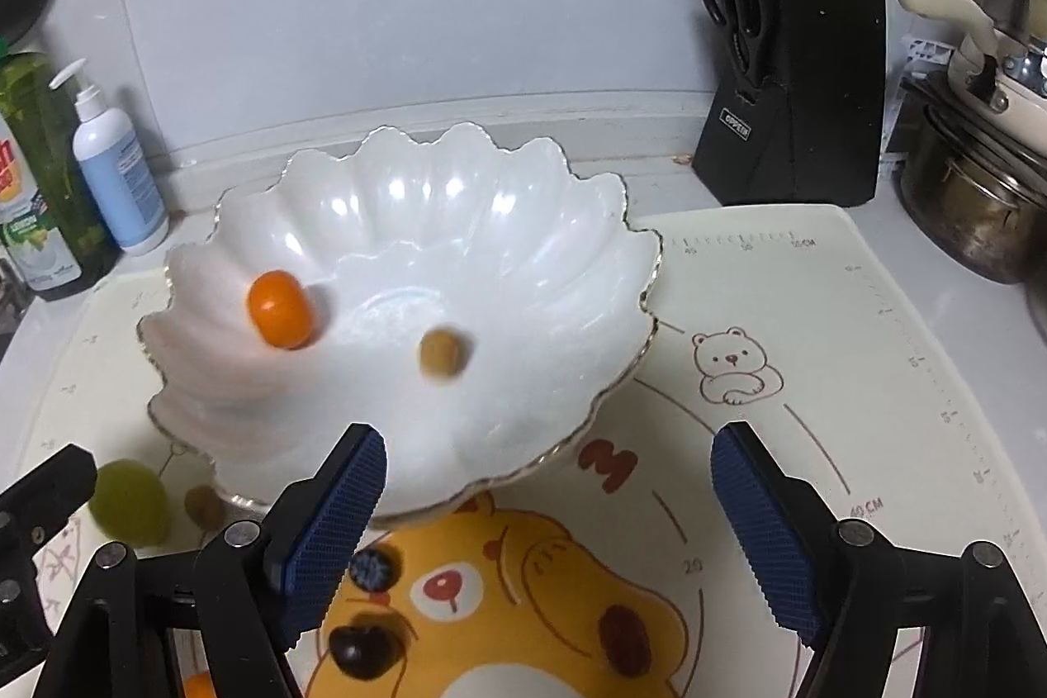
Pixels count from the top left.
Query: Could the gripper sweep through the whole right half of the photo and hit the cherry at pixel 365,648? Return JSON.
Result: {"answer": "no"}
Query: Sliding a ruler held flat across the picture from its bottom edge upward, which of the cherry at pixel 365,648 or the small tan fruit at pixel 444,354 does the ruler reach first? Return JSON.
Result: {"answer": "the cherry"}
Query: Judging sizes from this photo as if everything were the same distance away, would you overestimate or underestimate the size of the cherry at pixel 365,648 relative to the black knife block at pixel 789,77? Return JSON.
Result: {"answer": "overestimate"}
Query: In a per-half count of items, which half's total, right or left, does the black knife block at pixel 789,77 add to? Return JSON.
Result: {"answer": "right"}
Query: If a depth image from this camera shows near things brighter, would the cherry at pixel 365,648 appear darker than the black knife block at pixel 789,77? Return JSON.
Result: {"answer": "no"}
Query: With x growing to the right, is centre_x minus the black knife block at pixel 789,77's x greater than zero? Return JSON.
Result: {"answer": "no"}
